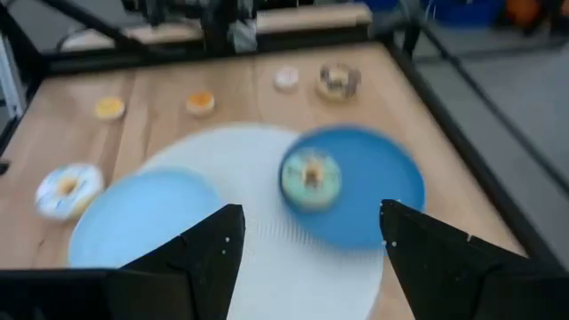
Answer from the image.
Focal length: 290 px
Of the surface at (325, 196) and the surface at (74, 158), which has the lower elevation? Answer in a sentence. It's the surface at (74, 158).
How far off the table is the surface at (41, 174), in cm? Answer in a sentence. It's 0.0 centimetres up.
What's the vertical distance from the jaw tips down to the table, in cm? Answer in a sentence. The tips are 25.8 centimetres up.
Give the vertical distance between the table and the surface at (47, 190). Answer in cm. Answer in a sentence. Its height is 2.2 centimetres.
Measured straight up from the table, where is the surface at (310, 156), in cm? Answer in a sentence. It's 4.0 centimetres up.
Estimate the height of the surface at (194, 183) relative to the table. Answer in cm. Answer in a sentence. It's 1.6 centimetres up.
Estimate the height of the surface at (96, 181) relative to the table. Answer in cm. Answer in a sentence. Its height is 2.3 centimetres.
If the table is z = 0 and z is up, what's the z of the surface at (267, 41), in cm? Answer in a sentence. It's 1.5 centimetres up.
